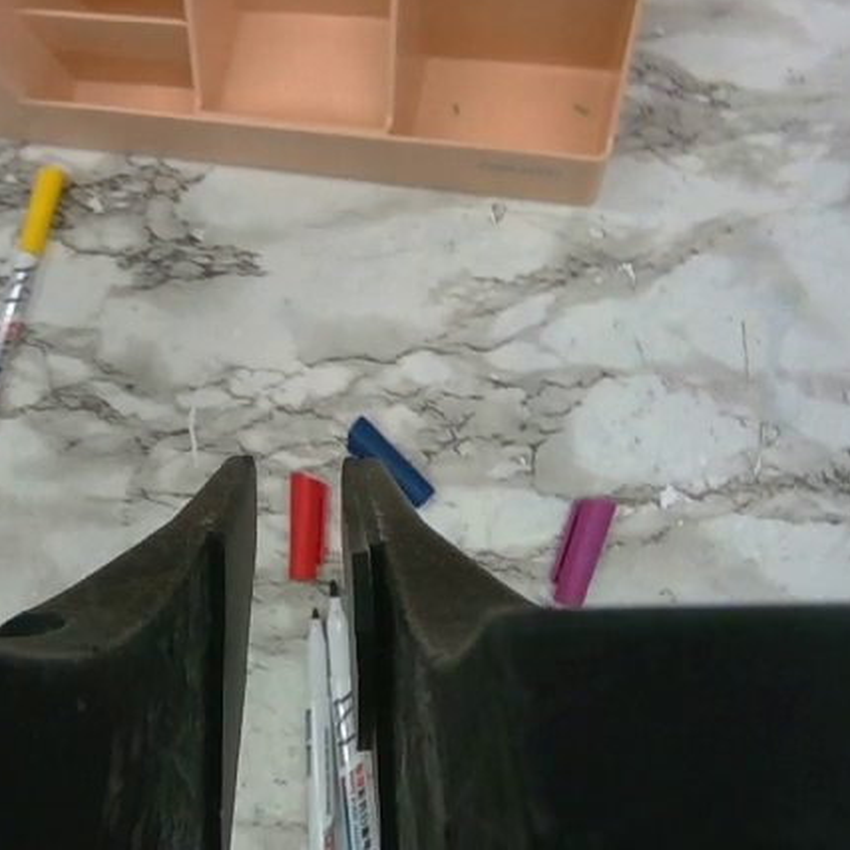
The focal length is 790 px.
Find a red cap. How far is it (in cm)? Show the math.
Location: (307, 492)
Edge pixels: (306, 580), (309, 477)
Size in pixels = sqrt((309 - 306)**2 + (580 - 477)**2) = 103 px
Physical size ~ 4.0 cm
Depth = focal length * physical size / size in pixels = 790 * 4.0 / 103 = 30.7 cm
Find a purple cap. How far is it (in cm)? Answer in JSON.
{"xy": [586, 530], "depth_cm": 29.0}
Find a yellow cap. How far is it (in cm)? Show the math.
Location: (50, 182)
Edge pixels: (31, 252), (55, 167)
Size in pixels = sqrt((55 - 31)**2 + (252 - 167)**2) = 88 px
Physical size ~ 4.1 cm
Depth = focal length * physical size / size in pixels = 790 * 4.1 / 88 = 36.8 cm
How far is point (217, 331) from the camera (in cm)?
34.2
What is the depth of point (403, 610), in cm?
7.6
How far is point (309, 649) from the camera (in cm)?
30.8
